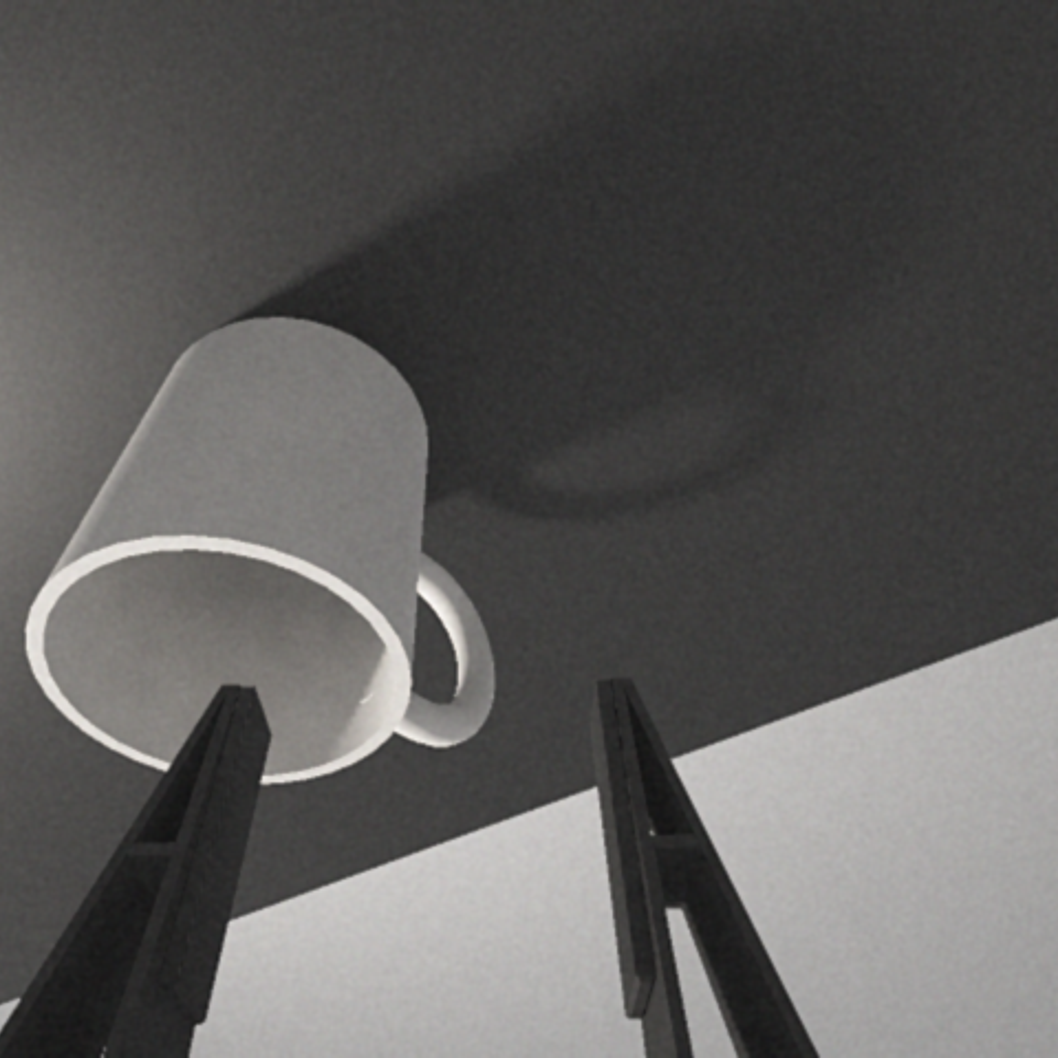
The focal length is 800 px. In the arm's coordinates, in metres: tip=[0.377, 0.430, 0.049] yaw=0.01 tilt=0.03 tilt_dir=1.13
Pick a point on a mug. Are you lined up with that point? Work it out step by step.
Mug: pixel (285, 490)
Spot straight below the gripper: (446, 330)
Offset right in the picture ≈ -0.029 m
Offset up in the picture ≈ 0.001 m
Picture right, in the arm's axes = (cos(yaw), sin(yaw)) = (cos(0.01), sin(0.01)) = (1.000, 0.010)
Picture up, in the arm's axes = (-sin(yaw), cos(yaw)) = (-0.010, 1.000)
Move = offset right × picture right + offset up × picture up = -0.029 × (1.000, 0.010) + 0.001 × (-0.010, 1.000) = (-0.029, 0.001) m
New position = tip + move = (0.377, 0.430) + (-0.029, 0.001) = (0.348, 0.431) m
Distance to move = √((-0.029)² + 0.001²) = 0.029 m
Lined up (within 0.02 m)? 0.029 ≥ 0.02, so no
